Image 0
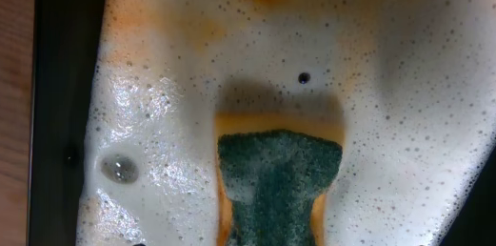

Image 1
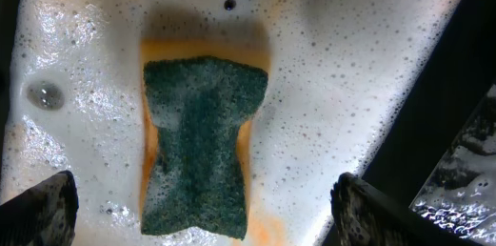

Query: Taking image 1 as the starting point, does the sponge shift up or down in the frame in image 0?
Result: down
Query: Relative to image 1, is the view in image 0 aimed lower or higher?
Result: higher
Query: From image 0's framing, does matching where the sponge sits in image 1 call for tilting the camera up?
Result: no
